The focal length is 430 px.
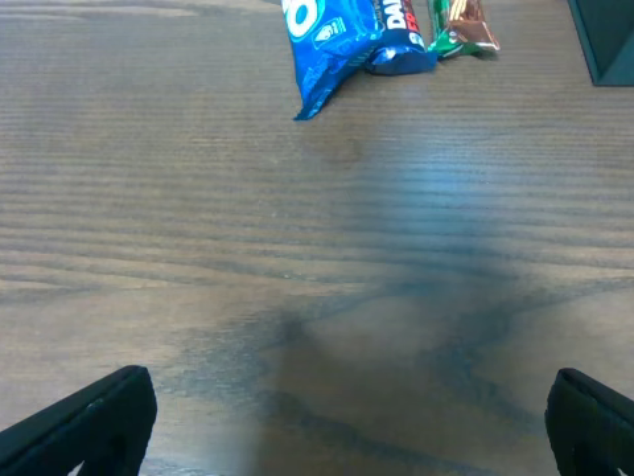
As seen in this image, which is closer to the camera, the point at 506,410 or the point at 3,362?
the point at 506,410

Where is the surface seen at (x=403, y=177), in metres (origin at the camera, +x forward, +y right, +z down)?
(0.206, 0.042, -0.029)

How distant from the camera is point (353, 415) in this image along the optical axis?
163mm

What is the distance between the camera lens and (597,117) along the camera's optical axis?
0.210 m

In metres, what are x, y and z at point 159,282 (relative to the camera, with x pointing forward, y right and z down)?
(0.196, -0.070, 0.020)

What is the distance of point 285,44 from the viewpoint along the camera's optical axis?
0.831 feet

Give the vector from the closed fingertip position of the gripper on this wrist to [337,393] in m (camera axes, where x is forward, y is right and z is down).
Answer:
(0.072, 0.002, 0.027)

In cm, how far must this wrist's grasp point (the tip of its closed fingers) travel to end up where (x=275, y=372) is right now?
8.4

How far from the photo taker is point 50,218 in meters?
0.217

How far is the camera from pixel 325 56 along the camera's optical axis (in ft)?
0.653

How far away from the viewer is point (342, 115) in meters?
0.226

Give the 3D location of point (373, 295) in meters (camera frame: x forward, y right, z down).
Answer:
(0.183, 0.024, 0.025)

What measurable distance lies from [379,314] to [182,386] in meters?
0.085

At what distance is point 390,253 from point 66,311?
14.4 centimetres

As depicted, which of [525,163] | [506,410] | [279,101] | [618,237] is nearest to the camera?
[506,410]

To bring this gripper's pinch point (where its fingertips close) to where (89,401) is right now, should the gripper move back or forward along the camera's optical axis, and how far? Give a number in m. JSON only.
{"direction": "back", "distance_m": 0.017}

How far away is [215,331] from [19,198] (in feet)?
0.420

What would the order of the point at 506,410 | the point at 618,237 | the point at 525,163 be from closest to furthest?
1. the point at 506,410
2. the point at 618,237
3. the point at 525,163

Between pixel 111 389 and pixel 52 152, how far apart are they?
7.71 inches

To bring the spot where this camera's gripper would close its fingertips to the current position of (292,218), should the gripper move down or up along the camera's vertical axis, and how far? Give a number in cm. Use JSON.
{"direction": "up", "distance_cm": 4.3}

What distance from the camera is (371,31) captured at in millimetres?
194

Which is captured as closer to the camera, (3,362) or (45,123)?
(3,362)

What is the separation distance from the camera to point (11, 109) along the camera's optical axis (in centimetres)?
25.2

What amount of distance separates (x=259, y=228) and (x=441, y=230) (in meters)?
0.084

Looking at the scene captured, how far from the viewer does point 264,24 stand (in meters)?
0.262
